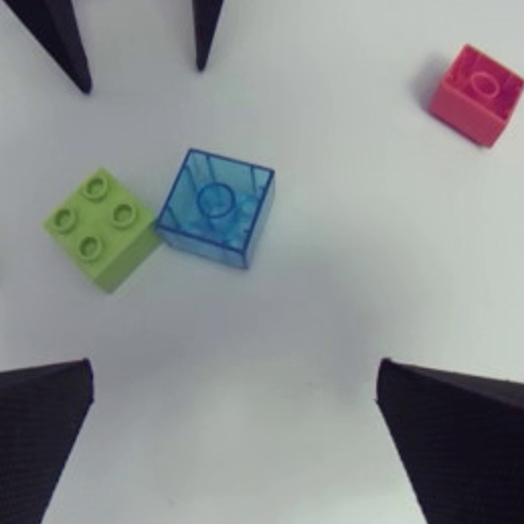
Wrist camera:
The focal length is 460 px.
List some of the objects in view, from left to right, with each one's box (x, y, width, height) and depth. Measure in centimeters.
- lime green toy block: [45, 170, 115, 123], 15.5 cm
- blue transparent toy block: [156, 150, 119, 119], 15.2 cm

